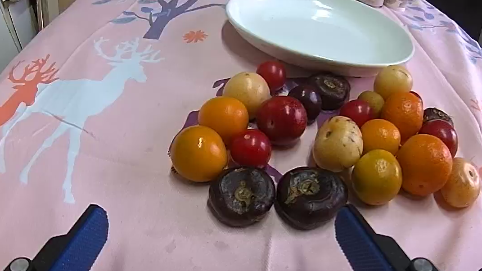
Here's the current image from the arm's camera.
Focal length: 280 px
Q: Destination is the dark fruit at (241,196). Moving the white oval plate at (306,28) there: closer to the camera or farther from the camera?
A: closer
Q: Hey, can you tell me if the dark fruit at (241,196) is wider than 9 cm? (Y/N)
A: N
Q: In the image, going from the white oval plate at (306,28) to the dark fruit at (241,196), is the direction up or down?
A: down
